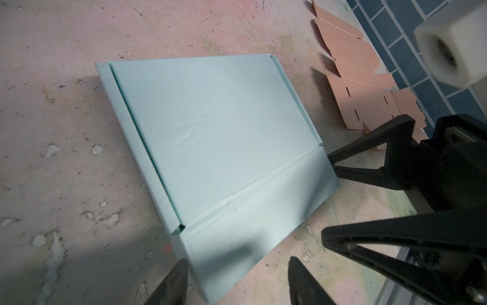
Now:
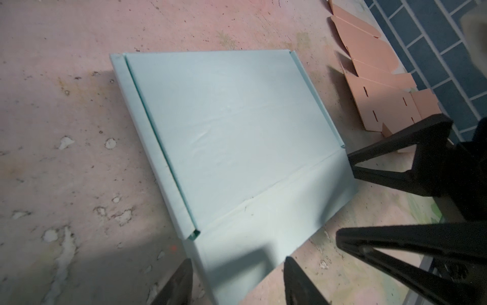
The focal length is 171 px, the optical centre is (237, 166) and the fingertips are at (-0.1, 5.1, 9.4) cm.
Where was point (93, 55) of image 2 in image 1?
[77, 63]
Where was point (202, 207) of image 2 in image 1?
[187, 204]
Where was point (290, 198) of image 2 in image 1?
[272, 193]
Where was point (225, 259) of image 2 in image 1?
[212, 253]
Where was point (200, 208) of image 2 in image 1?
[185, 204]
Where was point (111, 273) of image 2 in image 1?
[100, 274]
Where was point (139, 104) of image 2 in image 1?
[125, 110]
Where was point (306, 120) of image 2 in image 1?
[285, 122]
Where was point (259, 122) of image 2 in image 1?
[239, 126]
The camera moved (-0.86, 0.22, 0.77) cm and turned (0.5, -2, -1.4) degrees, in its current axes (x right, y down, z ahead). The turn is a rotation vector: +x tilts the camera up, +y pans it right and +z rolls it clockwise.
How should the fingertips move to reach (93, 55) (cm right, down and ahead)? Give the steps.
In image 1: (77, 63)
Lens distortion: small
Without the rotation = (77, 63) rotated by (-0.5, 2, 1.4) degrees = (91, 64)
Parallax in y = 64 − 55 = 9 px, too small to triangulate
Depth by eye ≈ 13.2 cm
Right of the camera ≈ -11.0 cm
Down from the camera ≈ -8.1 cm
Offset = (right, down, depth) − fingertips = (-11.0, -8.1, 13.2) − (-0.1, 5.1, 9.4) = (-10.9, -13.2, 3.8) cm
If I closed now, would that point be between the fingertips? no
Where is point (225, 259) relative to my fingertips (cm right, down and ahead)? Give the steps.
In image 1: (212, 253)
Lens distortion: small
Without the rotation = (212, 253) rotated by (-0.5, 2, 1.4) degrees = (216, 254)
Parallax in x = 216 − 225 = -9 px, too small to triangulate
Depth by eye ≈ 8.9 cm
Right of the camera ≈ -0.6 cm
Down from the camera ≈ 4.5 cm
Offset = (right, down, depth) − fingertips = (-0.6, 4.5, 8.9) − (-0.1, 5.1, 9.4) = (-0.5, -0.6, -0.5) cm
If I closed now, would that point be between the fingertips? yes
